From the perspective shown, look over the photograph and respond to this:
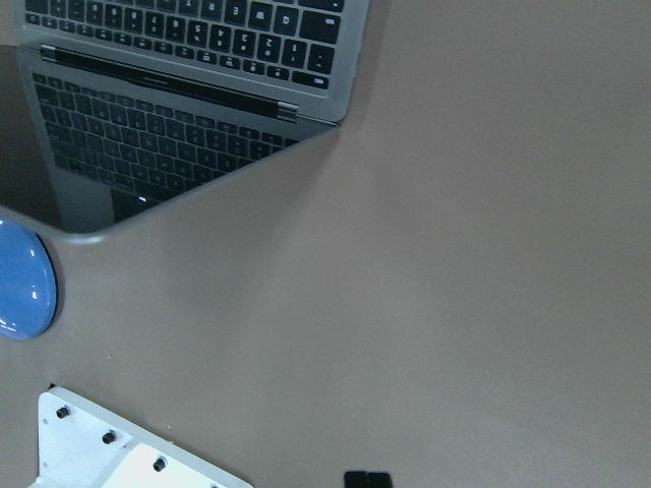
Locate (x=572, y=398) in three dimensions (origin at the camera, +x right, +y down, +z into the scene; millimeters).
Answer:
(159, 101, 305)

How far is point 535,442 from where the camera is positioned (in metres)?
0.321

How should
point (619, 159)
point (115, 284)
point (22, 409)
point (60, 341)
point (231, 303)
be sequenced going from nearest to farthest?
point (619, 159)
point (231, 303)
point (115, 284)
point (60, 341)
point (22, 409)

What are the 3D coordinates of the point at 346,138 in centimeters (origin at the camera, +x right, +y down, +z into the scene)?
(1.3, -7.1, 31.9)

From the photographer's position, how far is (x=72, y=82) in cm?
30.7

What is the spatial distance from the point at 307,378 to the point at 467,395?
0.124 meters

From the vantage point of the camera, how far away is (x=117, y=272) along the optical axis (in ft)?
1.402

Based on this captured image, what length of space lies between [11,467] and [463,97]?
664 mm

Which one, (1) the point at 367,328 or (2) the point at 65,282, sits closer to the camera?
(1) the point at 367,328

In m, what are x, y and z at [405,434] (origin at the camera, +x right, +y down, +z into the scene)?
(0.060, 0.146, 0.357)

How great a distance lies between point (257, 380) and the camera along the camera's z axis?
397mm

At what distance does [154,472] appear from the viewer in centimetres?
44.6

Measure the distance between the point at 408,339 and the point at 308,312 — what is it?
0.078 metres

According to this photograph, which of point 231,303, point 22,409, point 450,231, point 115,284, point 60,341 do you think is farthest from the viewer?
point 22,409

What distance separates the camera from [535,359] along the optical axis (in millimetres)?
308

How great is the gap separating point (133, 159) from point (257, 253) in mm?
176

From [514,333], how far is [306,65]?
0.732ft

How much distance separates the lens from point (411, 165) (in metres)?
0.307

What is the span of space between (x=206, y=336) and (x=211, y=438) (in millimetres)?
105

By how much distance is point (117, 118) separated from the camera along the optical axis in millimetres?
250

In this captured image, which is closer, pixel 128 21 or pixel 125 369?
pixel 128 21

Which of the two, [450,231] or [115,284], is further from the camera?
[115,284]

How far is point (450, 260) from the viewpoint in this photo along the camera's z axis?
0.313 metres
